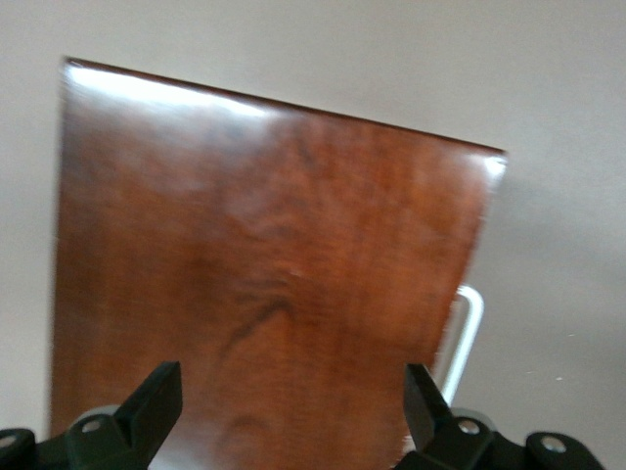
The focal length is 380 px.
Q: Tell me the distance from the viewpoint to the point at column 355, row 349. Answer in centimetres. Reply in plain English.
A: The depth of the point at column 355, row 349 is 23.3 centimetres.
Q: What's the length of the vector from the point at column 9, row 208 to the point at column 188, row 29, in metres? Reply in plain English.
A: distance from the point at column 9, row 208 to the point at column 188, row 29 is roughly 0.335 metres
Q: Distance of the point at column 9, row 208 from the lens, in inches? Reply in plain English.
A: Relative to the camera, the point at column 9, row 208 sits at a depth of 19.5 inches.
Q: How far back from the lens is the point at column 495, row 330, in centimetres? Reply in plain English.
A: The z-distance from the camera to the point at column 495, row 330 is 43.5 centimetres.
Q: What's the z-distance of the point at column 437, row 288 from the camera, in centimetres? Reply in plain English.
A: Relative to the camera, the point at column 437, row 288 sits at a depth of 21.8 centimetres.
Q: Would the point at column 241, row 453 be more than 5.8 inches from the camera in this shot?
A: yes
